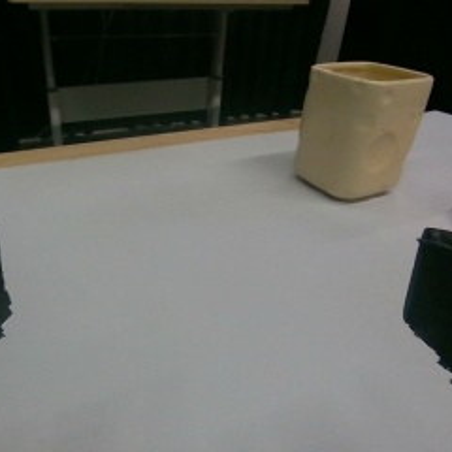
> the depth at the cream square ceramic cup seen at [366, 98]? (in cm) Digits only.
33.2
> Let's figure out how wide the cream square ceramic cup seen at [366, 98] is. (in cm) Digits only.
9.8
